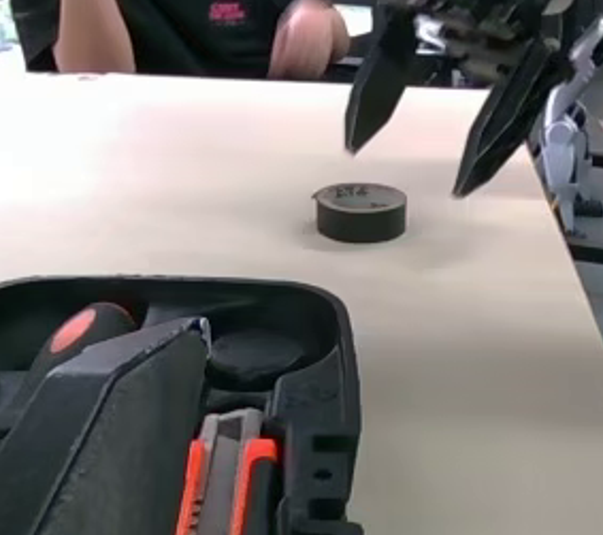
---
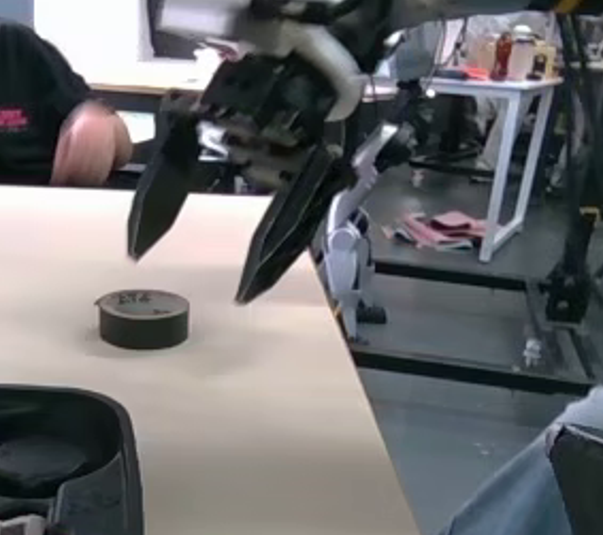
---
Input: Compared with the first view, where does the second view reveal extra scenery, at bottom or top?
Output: top
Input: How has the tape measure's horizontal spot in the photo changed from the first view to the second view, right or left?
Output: left
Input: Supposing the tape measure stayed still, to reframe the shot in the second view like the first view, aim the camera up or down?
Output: down
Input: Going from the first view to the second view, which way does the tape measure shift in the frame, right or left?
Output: left
